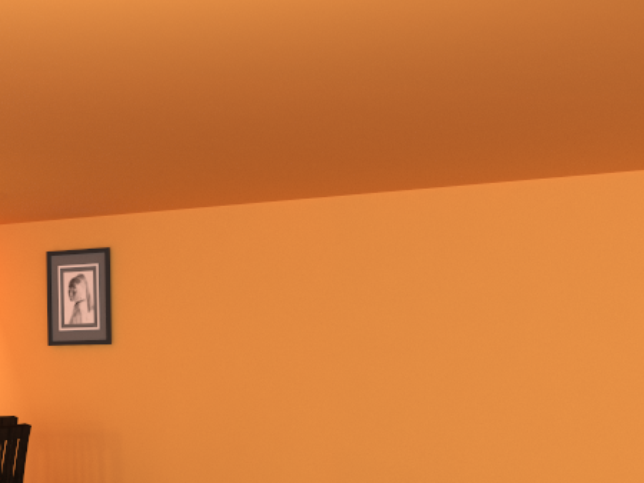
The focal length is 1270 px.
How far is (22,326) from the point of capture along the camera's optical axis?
610 cm

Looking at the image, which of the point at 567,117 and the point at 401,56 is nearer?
the point at 401,56

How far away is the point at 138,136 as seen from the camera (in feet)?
12.7

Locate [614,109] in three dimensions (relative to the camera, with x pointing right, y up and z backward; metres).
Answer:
(0.82, 0.37, -3.71)

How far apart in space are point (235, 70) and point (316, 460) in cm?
273

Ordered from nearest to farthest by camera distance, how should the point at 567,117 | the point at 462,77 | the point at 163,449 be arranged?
the point at 462,77 → the point at 567,117 → the point at 163,449

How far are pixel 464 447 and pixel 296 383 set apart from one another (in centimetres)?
79

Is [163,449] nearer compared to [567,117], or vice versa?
[567,117]

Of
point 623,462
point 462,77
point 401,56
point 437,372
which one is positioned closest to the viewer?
point 401,56

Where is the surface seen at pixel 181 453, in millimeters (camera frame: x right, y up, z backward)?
(-638, -964, -5689)

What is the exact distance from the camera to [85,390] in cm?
592

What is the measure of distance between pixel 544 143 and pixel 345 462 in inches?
69.9

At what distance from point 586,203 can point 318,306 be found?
1191mm

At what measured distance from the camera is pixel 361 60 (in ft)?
9.83

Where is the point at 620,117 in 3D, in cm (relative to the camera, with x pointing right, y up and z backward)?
(87, 36, -385)

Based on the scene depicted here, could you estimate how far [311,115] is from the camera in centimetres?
363

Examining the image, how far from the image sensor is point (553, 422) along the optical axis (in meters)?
5.02

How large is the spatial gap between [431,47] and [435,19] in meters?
0.24

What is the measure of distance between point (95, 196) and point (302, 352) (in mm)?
1113

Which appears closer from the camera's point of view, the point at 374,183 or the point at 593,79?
the point at 593,79

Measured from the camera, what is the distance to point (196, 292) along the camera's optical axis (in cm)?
572

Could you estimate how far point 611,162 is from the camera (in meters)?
4.73

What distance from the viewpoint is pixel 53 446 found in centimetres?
598
